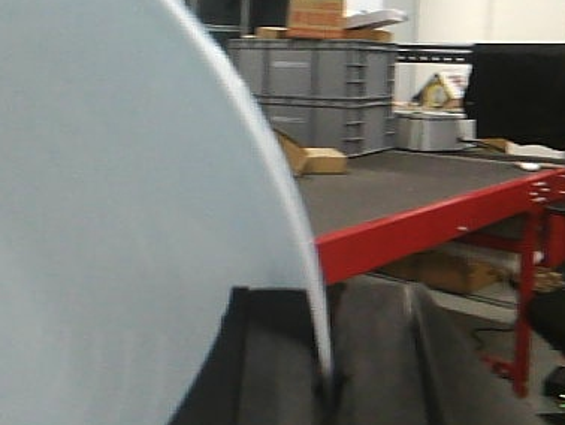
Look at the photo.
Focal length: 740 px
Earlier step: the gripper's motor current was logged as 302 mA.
How far is the spot at (257, 195) from where the picture was taken? Tell me briefly.
Roughly 11.6 centimeters.
Depth-wise, the white plate at (26, 175) or the spot at (456, 370): which comes first? Tell me briefly.
I'd say the spot at (456, 370).
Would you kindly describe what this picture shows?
A large, pale, round-edged object fills the left side up close, with a red-framed workbench behind it holding stacked grey crates, cardboard boxes and other items.
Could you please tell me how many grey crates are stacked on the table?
Two grey crates
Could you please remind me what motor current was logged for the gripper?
The gripper's motor current was logged as 302 mA.
What's the distance to the spot at (440, 416) from the camera position? Tell me briefly.
It's 8.3 centimeters away.
